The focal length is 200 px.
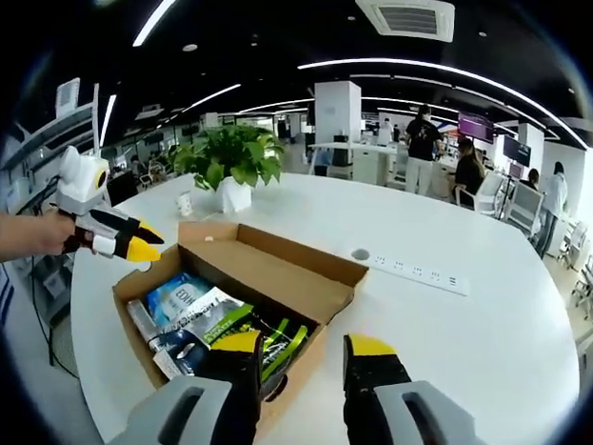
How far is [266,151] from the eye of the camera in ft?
1.939

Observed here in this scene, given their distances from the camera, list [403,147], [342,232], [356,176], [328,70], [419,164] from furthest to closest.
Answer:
[328,70]
[356,176]
[403,147]
[419,164]
[342,232]

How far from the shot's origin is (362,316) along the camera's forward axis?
0.885ft

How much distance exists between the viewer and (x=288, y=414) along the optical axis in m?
0.145

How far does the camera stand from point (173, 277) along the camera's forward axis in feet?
1.020

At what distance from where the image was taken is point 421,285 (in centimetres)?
31.3

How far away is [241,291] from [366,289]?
0.213 meters

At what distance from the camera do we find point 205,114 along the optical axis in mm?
5521

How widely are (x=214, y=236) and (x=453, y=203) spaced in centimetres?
283.0

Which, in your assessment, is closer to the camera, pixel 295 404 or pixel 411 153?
pixel 295 404

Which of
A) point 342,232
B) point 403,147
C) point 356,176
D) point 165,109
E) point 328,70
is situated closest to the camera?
point 342,232

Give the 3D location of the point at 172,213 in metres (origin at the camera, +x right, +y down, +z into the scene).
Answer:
(-0.507, -0.045, 0.716)

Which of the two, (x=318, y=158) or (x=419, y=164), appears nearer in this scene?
(x=419, y=164)

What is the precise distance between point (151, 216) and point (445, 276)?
1030mm

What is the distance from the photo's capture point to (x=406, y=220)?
56.4cm

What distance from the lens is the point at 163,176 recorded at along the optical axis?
14.413 ft

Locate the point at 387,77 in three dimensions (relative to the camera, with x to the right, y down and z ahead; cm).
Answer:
(228.6, -382.0, 382.1)

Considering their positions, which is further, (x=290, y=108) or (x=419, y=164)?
(x=290, y=108)

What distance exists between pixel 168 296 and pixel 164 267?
0.053 m

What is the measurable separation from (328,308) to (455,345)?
216 mm

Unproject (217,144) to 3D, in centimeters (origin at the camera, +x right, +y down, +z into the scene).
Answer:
(-22.4, -22.6, 51.4)

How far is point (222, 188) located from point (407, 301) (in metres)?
0.587

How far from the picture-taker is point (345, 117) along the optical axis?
4.734 m
